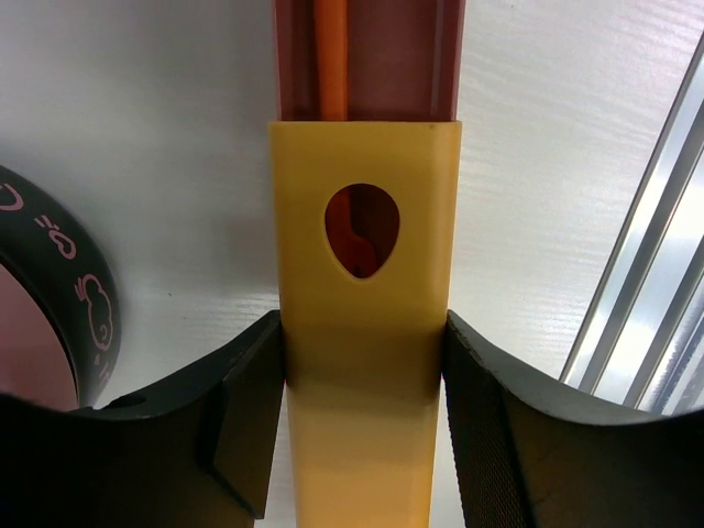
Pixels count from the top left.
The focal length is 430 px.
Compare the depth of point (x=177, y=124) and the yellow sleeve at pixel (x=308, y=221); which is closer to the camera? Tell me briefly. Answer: Closer: the yellow sleeve at pixel (x=308, y=221)
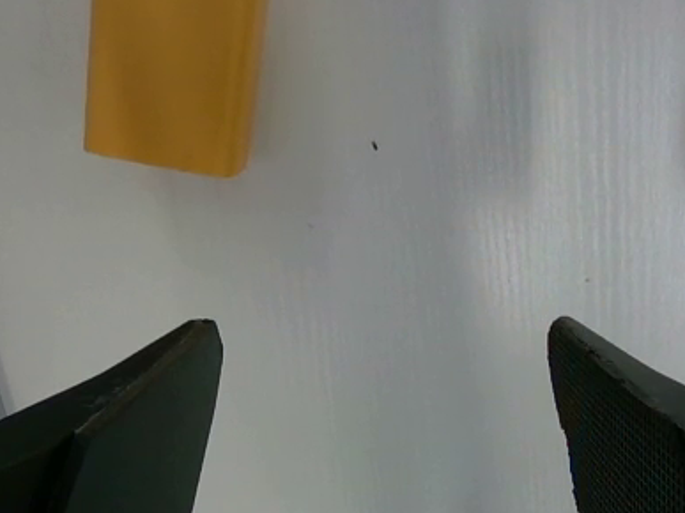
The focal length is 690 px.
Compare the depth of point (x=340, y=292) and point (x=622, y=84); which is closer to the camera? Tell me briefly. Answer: Closer: point (x=622, y=84)
